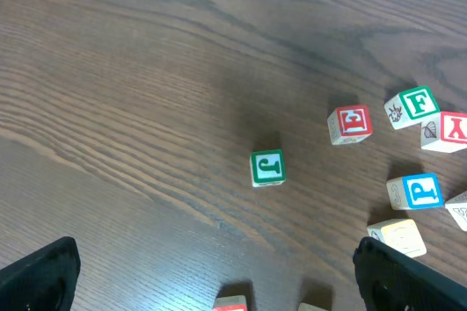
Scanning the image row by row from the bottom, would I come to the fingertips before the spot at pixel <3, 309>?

No.

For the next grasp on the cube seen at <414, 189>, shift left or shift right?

For alignment with the cube seen at <414, 189>, the direction of travel is right.

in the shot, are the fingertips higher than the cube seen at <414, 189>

No.

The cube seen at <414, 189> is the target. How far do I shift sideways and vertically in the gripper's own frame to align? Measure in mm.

The sideways and vertical offset from the gripper's axis to the cube seen at <414, 189> is 181 mm to the right and 69 mm down.

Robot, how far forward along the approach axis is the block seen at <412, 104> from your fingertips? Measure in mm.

The remaining forward travel before the fingers are even with the block seen at <412, 104> is 194 mm.

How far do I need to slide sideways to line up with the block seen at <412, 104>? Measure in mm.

Seen from the wrist camera, the block seen at <412, 104> is offset from the fingertips by 190 mm to the right.

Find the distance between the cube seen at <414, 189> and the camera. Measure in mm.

The camera depth at the cube seen at <414, 189> is 255 mm.

